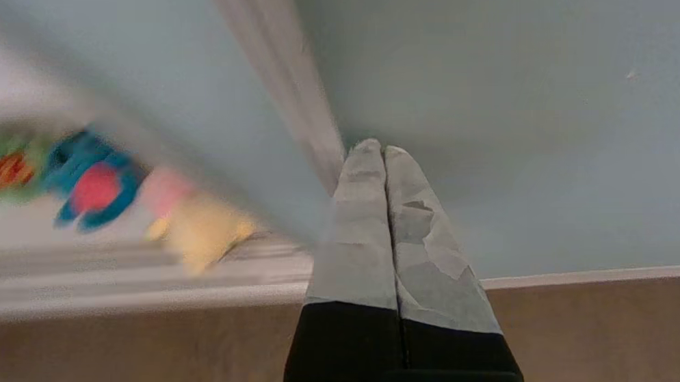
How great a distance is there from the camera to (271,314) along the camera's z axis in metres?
0.776

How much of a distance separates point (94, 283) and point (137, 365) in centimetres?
16.6

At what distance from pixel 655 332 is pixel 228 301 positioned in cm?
70.2

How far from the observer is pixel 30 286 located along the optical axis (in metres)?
0.749

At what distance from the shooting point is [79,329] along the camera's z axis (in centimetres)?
79.7

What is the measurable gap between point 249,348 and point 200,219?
0.259m

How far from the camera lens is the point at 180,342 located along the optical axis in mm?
775

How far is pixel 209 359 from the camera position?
0.762 m

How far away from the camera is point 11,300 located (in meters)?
0.747

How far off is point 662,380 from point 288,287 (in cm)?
61.6

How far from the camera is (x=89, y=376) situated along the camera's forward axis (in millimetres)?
770

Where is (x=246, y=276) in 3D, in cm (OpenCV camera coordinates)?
(-15.3, 14.1, 71.8)

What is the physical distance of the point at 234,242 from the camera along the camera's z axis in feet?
2.187

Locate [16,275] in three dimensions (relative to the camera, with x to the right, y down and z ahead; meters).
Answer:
(-0.569, 0.149, 0.757)

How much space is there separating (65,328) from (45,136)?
0.356 meters

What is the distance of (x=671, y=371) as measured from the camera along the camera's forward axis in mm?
696

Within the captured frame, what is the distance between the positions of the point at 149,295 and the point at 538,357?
0.651 m

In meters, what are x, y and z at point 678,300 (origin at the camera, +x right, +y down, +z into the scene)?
(0.566, 0.183, 0.726)
